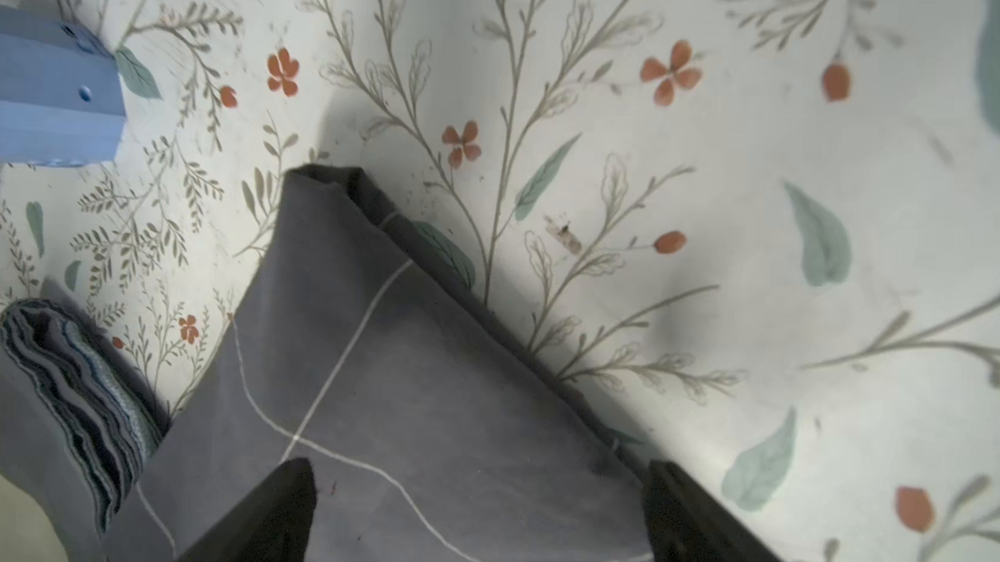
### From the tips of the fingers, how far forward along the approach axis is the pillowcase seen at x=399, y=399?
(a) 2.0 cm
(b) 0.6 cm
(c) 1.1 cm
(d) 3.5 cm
d

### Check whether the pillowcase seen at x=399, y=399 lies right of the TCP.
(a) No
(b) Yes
a

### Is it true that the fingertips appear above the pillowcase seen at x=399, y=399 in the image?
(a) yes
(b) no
b

